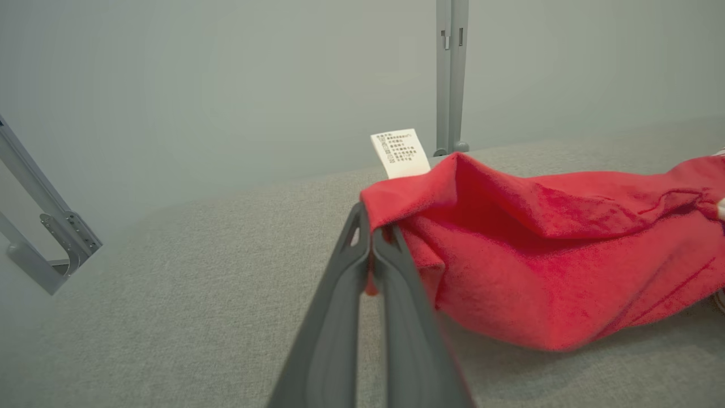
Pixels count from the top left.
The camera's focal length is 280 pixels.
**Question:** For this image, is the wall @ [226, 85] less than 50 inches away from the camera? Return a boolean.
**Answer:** true

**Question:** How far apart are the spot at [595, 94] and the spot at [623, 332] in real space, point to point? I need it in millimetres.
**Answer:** 733 millimetres

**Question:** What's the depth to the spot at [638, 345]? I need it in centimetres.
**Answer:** 14.9 centimetres

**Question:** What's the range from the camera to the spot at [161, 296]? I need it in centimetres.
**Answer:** 23.3 centimetres

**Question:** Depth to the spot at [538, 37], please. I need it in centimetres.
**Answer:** 58.7 centimetres

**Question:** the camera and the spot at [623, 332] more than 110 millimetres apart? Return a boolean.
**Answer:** true

